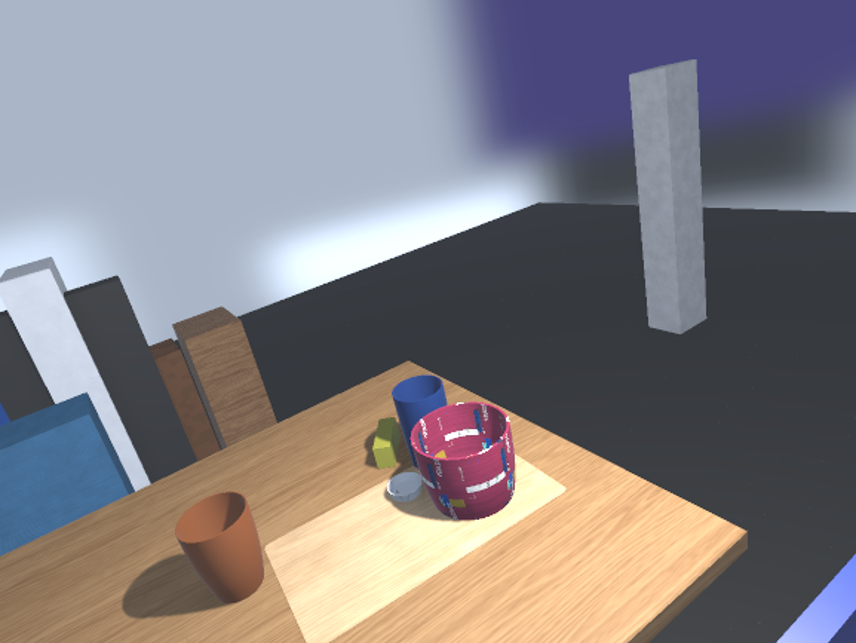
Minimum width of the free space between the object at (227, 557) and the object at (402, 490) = 19.3 cm
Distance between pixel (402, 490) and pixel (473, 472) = 16.6 cm
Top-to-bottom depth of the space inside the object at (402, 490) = 1.2 cm
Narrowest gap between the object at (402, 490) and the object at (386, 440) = 4.5 cm
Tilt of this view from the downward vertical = 69°
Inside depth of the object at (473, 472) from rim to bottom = 10.3 cm
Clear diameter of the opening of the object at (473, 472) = 13.1 cm
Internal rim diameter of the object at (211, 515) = 8.7 cm
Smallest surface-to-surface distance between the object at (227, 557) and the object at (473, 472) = 22.6 cm
